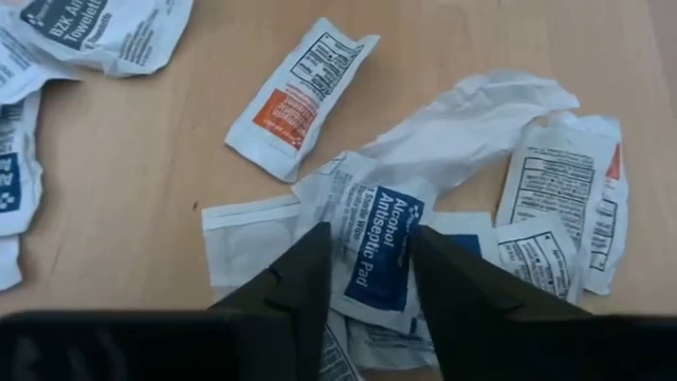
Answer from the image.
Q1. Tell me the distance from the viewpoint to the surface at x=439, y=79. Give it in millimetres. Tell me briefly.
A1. Depth: 131 mm.

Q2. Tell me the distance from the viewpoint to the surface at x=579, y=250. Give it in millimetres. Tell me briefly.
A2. Depth: 114 mm.

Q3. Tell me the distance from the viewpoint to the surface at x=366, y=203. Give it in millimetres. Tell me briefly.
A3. Depth: 108 mm.

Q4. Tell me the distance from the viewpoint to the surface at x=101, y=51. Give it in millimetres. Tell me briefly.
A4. Depth: 118 mm.

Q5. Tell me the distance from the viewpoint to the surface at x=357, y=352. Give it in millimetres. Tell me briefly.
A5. Depth: 100 mm.

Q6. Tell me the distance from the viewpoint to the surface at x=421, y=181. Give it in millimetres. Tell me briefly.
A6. Depth: 114 mm.

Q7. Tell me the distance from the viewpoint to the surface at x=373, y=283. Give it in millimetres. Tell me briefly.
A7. Looks like 103 mm.

